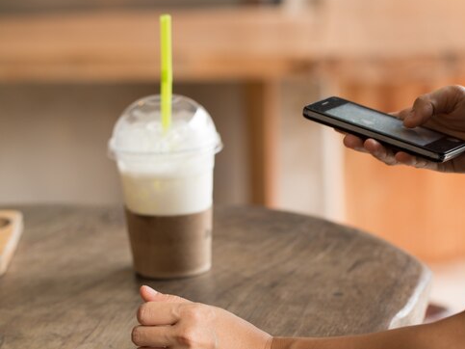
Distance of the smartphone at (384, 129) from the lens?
108.0 centimeters
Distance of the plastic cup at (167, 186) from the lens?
115.5 centimeters
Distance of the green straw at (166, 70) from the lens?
112.9 centimeters
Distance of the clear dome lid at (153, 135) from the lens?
116.0 centimeters
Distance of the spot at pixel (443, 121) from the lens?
114.9 centimeters
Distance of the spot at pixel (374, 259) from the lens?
119.9 centimeters
